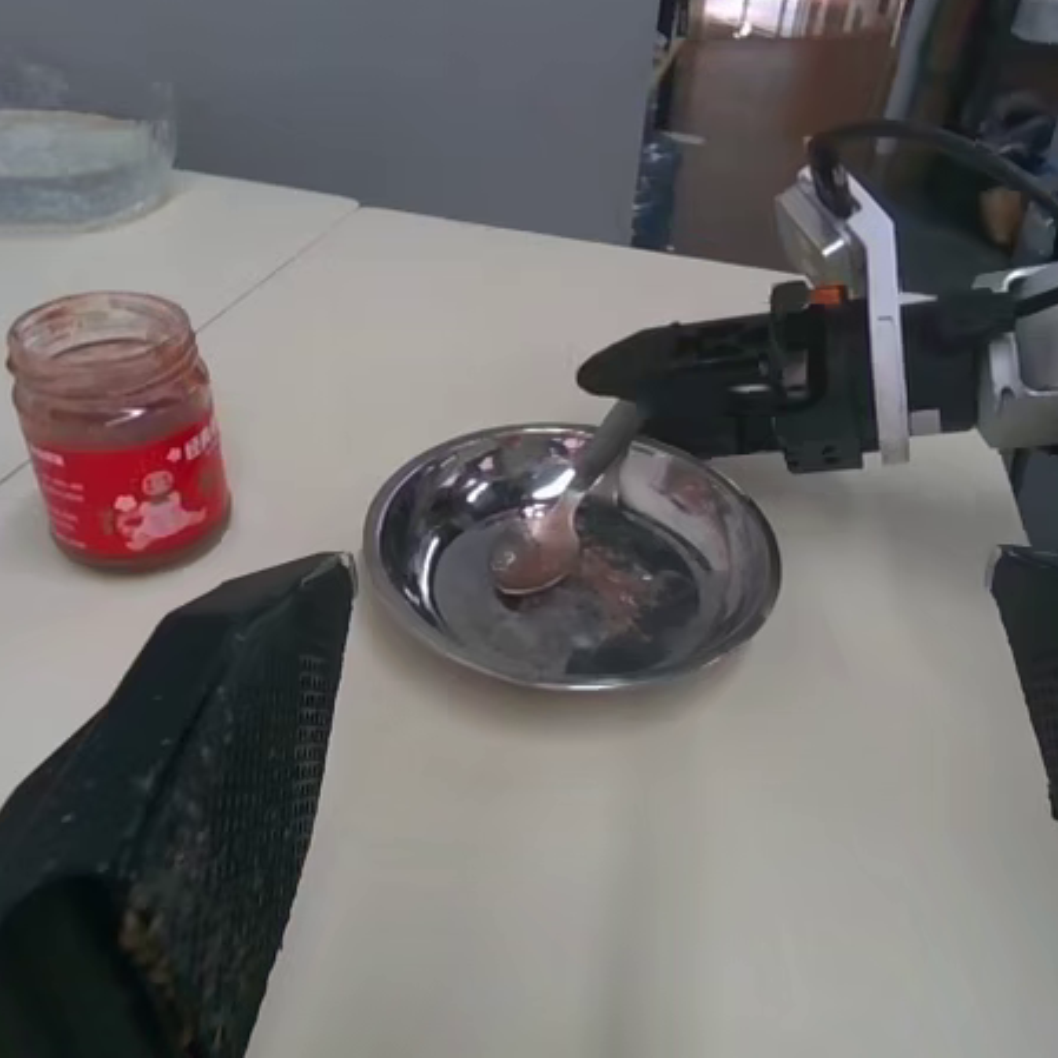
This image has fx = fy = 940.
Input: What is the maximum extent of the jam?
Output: 8.9 centimeters
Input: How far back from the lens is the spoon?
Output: 34.5 centimeters
